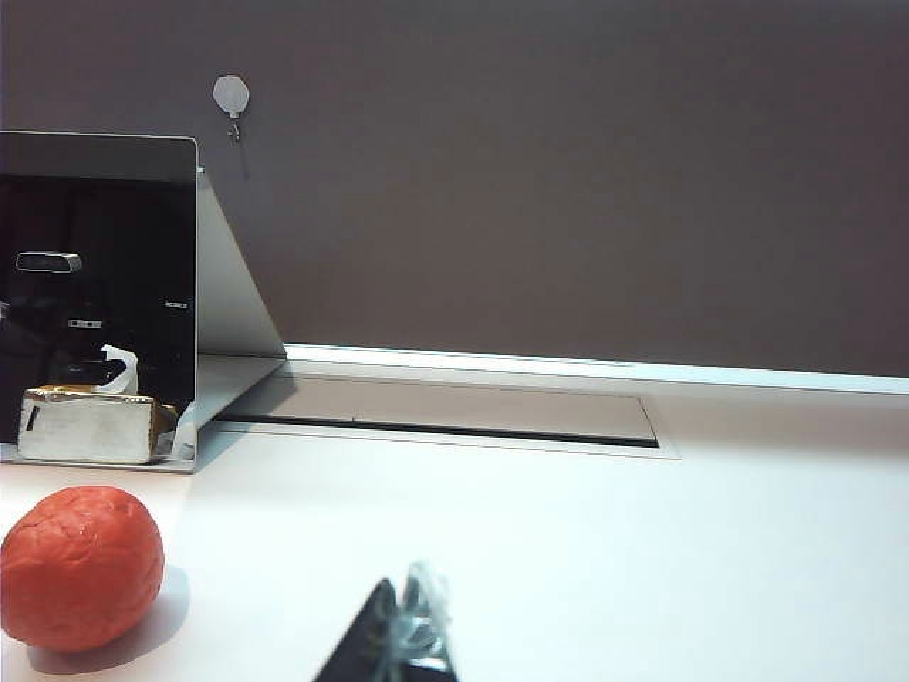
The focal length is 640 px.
Need to know: does aligning with the orange ball require a leftward move of the jaws? Write 1 for yes and 0 for no. 1
What's the camera depth reading for the orange ball in centimetres? 28.5 cm
